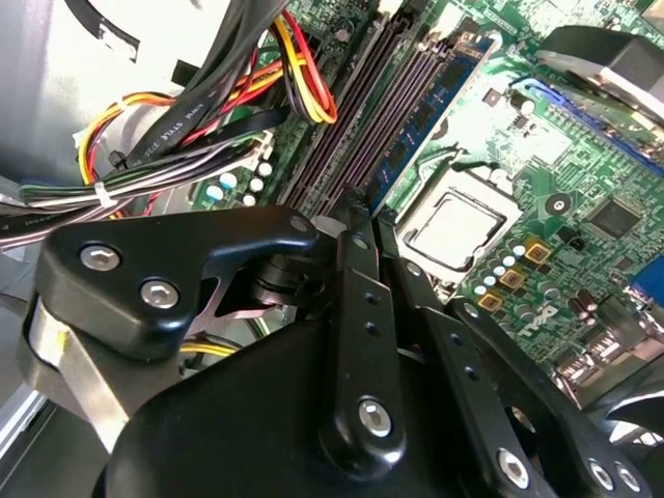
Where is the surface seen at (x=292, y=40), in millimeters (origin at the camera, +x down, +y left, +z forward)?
(-56, 10, 112)

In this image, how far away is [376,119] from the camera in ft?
0.574

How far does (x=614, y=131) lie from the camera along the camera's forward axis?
149 millimetres

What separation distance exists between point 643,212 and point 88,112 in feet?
0.903

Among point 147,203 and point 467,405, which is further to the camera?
point 147,203

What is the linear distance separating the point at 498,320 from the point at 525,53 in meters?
0.142

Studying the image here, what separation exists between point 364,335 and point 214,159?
9.2cm

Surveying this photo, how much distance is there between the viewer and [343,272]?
9.9 centimetres

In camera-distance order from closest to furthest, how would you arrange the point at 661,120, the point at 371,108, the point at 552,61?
the point at 661,120 → the point at 552,61 → the point at 371,108

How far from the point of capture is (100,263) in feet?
0.233

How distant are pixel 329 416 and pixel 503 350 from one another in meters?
0.063

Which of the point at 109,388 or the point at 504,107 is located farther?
the point at 504,107

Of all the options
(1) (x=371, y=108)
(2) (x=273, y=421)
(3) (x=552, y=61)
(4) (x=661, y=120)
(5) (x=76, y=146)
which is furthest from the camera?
(5) (x=76, y=146)

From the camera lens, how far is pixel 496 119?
177mm

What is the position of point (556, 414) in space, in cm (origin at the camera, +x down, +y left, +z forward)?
(3.6, -4.9, 8.8)

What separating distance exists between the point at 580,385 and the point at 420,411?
0.225 metres

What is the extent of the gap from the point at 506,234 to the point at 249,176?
0.424 ft

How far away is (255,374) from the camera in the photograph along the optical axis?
69 mm

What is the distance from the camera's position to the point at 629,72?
10.4cm

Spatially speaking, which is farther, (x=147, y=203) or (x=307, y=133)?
(x=147, y=203)

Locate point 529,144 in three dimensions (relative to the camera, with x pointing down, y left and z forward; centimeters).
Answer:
(-4.6, -8.9, 18.2)

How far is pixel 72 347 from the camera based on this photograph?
70mm

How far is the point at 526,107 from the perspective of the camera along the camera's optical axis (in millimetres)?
165
